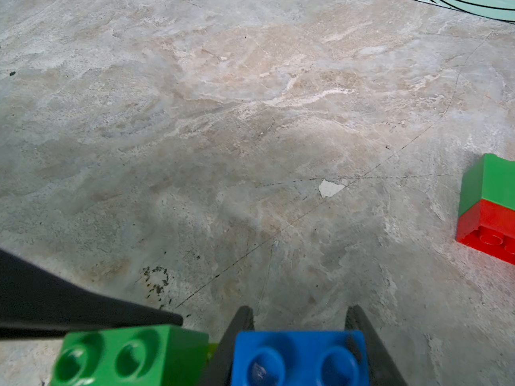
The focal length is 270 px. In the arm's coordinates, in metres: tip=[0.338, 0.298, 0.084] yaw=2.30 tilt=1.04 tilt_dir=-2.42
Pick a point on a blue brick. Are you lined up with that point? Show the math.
Blue brick: at (291, 368)
Going straight down, the gripper lands at: (291, 336)
Error right in the image ≈ -0.001 m
Error up in the image ≈ -0.012 m
Image right, in the arm's axes = (cos(yaw), sin(yaw)) = (cos(2.30), sin(2.30)) = (-0.666, 0.746)
Image up, in the arm's axes = (-sin(yaw), cos(yaw)) = (-0.746, -0.666)
Move = error right × image right + error up × image up = -0.001 × (-0.666, 0.746) + (-0.012) × (-0.746, -0.666) = (0.010, 0.007) m
New position = tip + move = (0.338, 0.298) + (0.010, 0.007) = (0.348, 0.305) m
Distance to move = √(0.010² + 0.007²) = 0.012 m
Lined up (within 0.02 m)? 0.012 < 0.02, so yes
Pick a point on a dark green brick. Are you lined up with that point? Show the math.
Dark green brick: at (499, 180)
Going straight down, the gripper lands at: (291, 336)
Error right in the image ≈ 0.149 m
Error up in the image ≈ 0.091 m
Image right, in the arm's axes = (cos(yaw), sin(yaw)) = (cos(2.30), sin(2.30)) = (-0.666, 0.746)
Image up, in the arm's axes = (-sin(yaw), cos(yaw)) = (-0.746, -0.666)
Move = error right × image right + error up × image up = 0.149 × (-0.666, 0.746) + 0.091 × (-0.746, -0.666) = (-0.167, 0.051) m
New position = tip + move = (0.338, 0.298) + (-0.167, 0.051) = (0.171, 0.349) m
Distance to move = √((-0.167)² + 0.051²) = 0.175 m
Lined up (within 0.02 m)? 0.175 ≥ 0.02, so no
